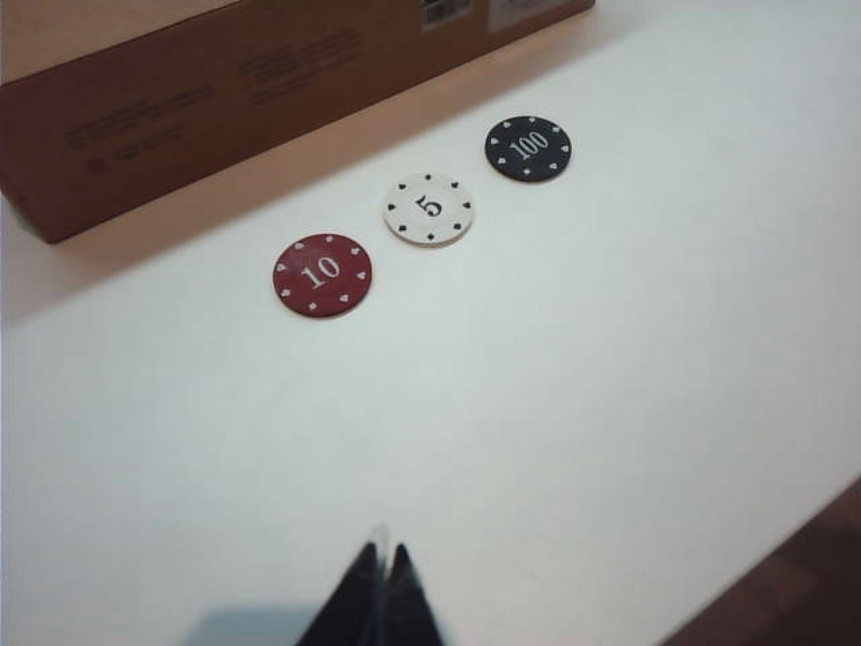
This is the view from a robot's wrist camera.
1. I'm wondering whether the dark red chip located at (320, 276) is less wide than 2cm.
no
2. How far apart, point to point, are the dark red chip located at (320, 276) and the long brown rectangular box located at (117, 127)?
about 9.3cm
